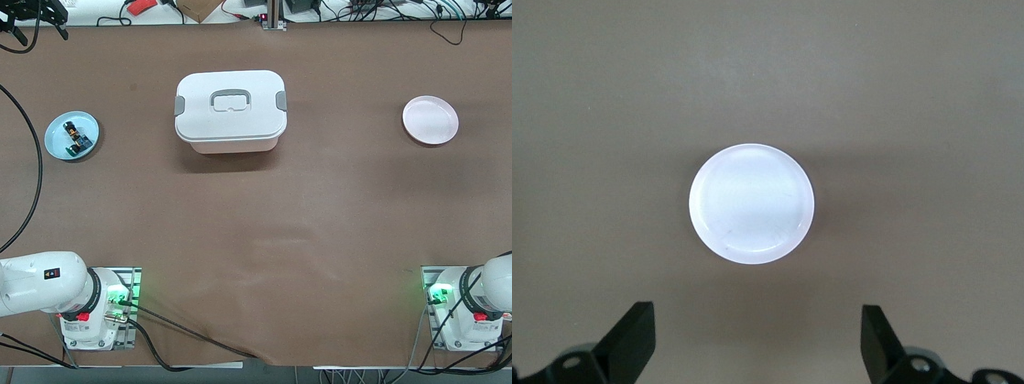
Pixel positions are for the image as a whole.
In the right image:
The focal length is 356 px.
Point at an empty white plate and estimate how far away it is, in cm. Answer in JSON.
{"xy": [751, 202], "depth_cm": 54.0}
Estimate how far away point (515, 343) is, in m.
0.580
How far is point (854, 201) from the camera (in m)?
0.550
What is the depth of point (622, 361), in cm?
12.1
